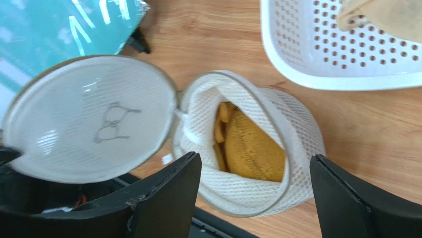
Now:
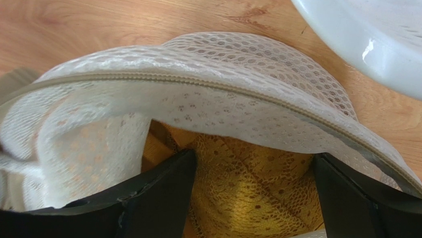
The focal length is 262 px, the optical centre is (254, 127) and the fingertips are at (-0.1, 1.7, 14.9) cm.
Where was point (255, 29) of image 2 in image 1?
[279, 89]
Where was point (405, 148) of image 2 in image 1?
[356, 148]
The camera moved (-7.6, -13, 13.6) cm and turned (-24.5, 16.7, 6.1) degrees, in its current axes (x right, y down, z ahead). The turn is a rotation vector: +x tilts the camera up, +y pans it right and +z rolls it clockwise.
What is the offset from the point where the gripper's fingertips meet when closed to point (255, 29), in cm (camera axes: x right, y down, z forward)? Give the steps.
Match in image 1: (279, 89)
Lens distortion: small
With the camera's turn undone = (279, 89) rotated by (24.5, -16.7, -6.1) degrees = (186, -43)
Parallax in y = -43 - 29 = -72 px
Pixels from centre = -43 - 127 = -170 px
Depth = (focal length * move down - pixels from centre * move ahead) / parallax = (262 * (-13) - (-170) * 13.6) / (-72) = (-3406 - (-2312)) / (-72) = -1094 / (-72) = 15.2 cm
Right of the camera = (x - centre x) * depth / focal length = (255 - 254) * 15.2 / 262 = 0.1 cm
Down from the camera = (y - centre y) * depth / focal length = (29 - 127) * 15.2 / 262 = -5.7 cm
Offset = (right, down, depth) - fingertips = (0.1, -5.7, 15.2) - (-0.1, 1.7, 14.9) = (0.2, -7.4, 0.3) cm
Would closing now pinch that exact spot? no
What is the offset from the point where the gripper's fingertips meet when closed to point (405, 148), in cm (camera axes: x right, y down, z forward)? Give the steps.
Match in image 1: (356, 148)
Lens distortion: small
With the camera's turn undone = (356, 148) rotated by (24.5, -16.7, -6.1) degrees = (273, 27)
Parallax in x = 273 - 405 = -132 px
Pixels from centre = 273 - 254 = 19 px
Depth = (focal length * move right - pixels from centre * move ahead) / parallax = (262 * (-7.6) - 19 * 13.6) / (-132) = (-1991.2 - 258.4) / (-132) = -2249.6 / (-132) = 17.0 cm
Right of the camera = (x - centre x) * depth / focal length = (405 - 254) * 17.0 / 262 = 9.8 cm
Down from the camera = (y - centre y) * depth / focal length = (148 - 127) * 17.0 / 262 = 1.4 cm
Offset = (right, down, depth) - fingertips = (9.8, 1.4, 17.0) - (-0.1, 1.7, 14.9) = (9.9, -0.3, 2.1) cm
Would closing now pinch that exact spot? no
